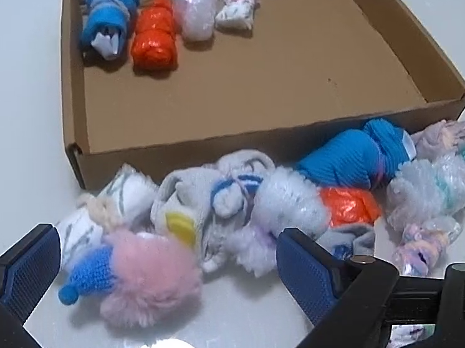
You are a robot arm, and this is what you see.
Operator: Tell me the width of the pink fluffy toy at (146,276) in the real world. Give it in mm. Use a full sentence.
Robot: Width-wise, the pink fluffy toy at (146,276) comes in at 64 millimeters.
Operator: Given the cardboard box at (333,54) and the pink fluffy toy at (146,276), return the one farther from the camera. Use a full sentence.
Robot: Measured from the camera, the farther of the cardboard box at (333,54) and the pink fluffy toy at (146,276) is the cardboard box.
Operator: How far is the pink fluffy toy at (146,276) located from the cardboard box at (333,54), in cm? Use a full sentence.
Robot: The straight-line distance between the pink fluffy toy at (146,276) and the cardboard box at (333,54) is 29.3 centimeters.
